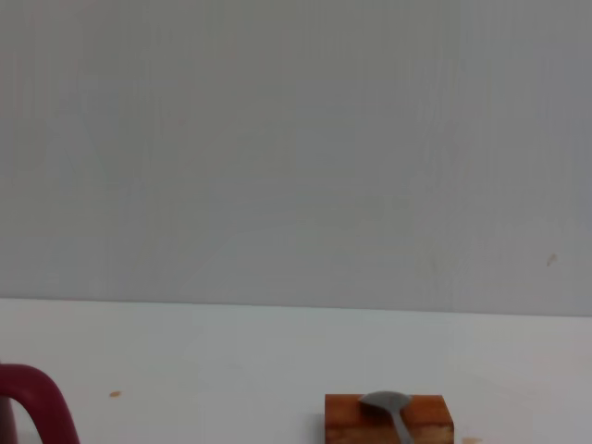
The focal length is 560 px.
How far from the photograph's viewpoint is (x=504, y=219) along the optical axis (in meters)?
0.443

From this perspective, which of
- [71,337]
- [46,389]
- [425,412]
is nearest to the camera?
[46,389]

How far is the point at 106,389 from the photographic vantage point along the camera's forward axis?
13.29 inches

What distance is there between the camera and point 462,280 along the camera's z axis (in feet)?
1.504

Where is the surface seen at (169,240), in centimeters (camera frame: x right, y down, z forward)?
(-11.2, 1.5, 47.3)

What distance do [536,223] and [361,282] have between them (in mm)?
145

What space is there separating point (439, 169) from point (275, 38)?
0.160 metres

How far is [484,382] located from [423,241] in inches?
5.29

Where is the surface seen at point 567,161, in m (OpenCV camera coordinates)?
(0.200, -0.047, 0.427)

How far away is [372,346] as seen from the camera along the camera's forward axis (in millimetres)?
399

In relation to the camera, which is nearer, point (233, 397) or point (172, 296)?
point (233, 397)

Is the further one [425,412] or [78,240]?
[78,240]

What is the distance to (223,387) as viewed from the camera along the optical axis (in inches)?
13.44

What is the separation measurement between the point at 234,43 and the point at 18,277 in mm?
283

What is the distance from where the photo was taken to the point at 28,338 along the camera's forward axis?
16.36 inches

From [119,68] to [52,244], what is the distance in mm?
165

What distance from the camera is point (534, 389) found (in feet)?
1.119

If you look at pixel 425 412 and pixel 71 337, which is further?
pixel 71 337

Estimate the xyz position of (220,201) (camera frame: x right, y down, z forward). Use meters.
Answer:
(-0.067, -0.018, 0.459)

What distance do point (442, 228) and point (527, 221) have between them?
0.065m

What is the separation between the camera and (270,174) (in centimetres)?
44.8

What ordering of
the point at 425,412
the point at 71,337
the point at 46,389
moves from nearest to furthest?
the point at 46,389, the point at 425,412, the point at 71,337

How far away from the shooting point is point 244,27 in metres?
0.416
